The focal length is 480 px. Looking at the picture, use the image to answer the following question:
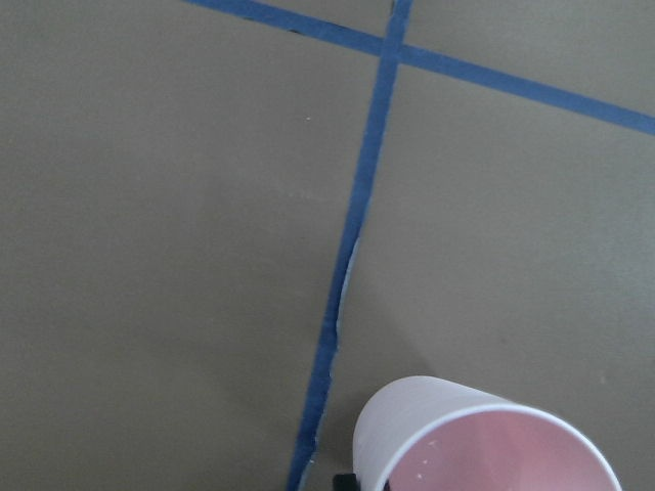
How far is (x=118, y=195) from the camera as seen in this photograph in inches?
8.32

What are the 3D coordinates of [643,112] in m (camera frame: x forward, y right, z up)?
(0.254, 0.169, 0.073)

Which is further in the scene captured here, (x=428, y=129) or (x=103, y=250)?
(x=428, y=129)

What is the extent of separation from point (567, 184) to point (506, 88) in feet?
0.192

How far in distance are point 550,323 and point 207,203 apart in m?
0.176

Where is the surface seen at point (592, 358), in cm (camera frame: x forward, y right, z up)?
(23.8, 13.2, -5.5)

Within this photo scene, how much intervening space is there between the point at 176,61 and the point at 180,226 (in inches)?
3.02

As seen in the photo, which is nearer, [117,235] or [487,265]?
[117,235]

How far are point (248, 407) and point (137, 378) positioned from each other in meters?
0.049

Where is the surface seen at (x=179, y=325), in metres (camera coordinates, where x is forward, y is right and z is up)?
(0.211, -0.066, -0.034)

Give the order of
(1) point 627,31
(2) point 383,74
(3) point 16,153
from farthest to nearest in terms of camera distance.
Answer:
1. (1) point 627,31
2. (2) point 383,74
3. (3) point 16,153

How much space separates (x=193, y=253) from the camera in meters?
0.214

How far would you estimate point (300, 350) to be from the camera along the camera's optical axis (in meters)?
0.217

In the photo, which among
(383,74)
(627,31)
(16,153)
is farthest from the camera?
(627,31)

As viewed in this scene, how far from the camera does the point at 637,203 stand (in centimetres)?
24.9

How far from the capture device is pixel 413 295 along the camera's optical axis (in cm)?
22.7

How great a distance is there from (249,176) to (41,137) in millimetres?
92

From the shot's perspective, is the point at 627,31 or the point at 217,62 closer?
the point at 217,62

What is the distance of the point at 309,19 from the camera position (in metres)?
0.231

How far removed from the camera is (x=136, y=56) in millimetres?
217

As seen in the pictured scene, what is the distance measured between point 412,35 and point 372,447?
0.192 meters

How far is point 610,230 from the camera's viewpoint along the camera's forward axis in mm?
245

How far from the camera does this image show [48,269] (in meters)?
0.205
